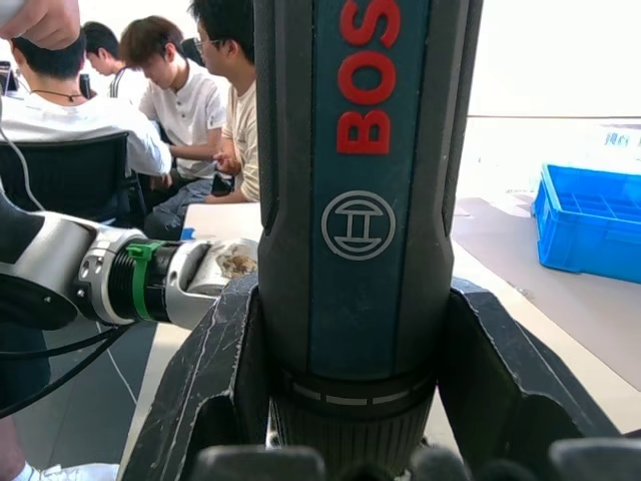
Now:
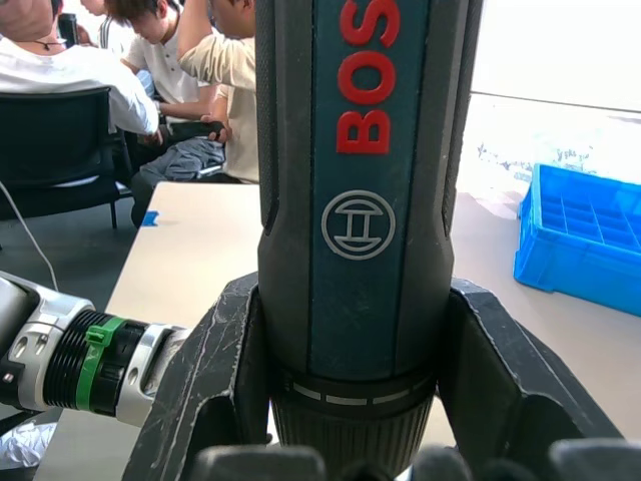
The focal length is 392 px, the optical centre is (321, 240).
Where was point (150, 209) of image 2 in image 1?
[186, 226]
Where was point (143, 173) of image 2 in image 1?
[156, 213]
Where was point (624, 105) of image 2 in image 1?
[616, 111]
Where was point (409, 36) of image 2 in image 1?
on the gripper
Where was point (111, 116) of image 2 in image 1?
[128, 160]
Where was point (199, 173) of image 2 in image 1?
hidden
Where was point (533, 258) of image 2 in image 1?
[557, 241]
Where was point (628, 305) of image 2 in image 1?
out of view
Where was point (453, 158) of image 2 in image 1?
on the gripper
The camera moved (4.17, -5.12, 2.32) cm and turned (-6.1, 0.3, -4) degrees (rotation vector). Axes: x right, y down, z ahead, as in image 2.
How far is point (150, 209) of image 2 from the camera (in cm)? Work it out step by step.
Match in image 1: (186, 226)
Lens distortion: small
Corrected for the turn = (186, 226) rotated by (6.1, -0.3, 4) degrees = (185, 174)
Parallax in x = 185 - 150 = 35 px
Pixels from centre = 185 - 321 = -136 px
Depth = (focal length * move right - pixels from centre * move ahead) / parallax = (392 * 4.17 - (-136) * 2.32) / 35 = (1634.64 - (-315.52)) / 35 = 1950.16 / 35 = 55.7 cm
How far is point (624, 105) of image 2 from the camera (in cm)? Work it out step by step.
Match in image 1: (616, 111)
Lens distortion: too large to triangulate
Estimated depth ≈ 84.8 cm
